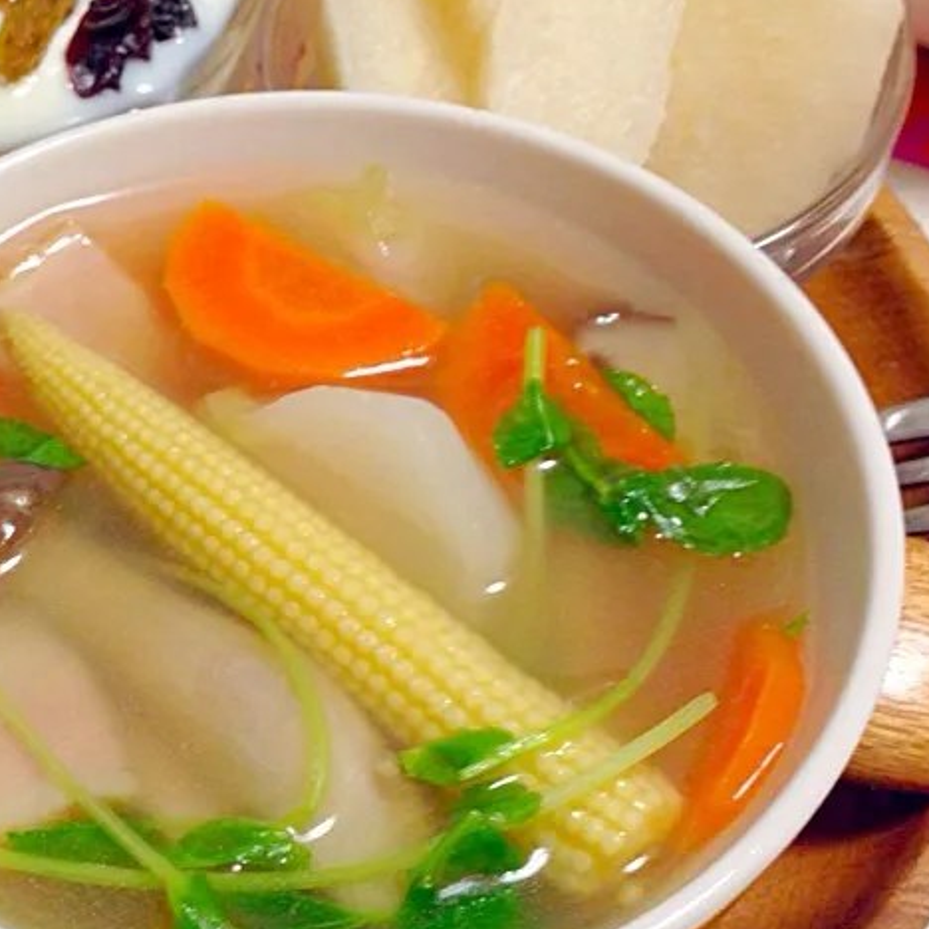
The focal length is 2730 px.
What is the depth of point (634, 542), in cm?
28.1
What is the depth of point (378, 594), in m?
0.272
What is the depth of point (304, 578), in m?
0.273
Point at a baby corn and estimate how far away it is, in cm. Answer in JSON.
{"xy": [336, 598], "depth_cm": 27.2}
